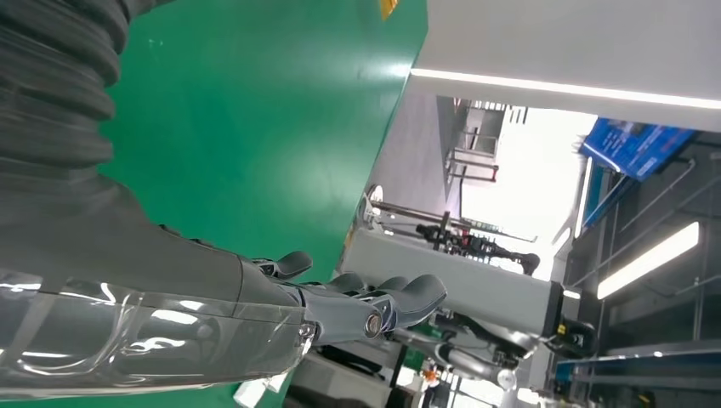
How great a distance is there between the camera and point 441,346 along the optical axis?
1.923m

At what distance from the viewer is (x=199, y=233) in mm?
461

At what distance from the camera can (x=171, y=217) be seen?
1.363 ft

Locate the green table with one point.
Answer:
(256,127)
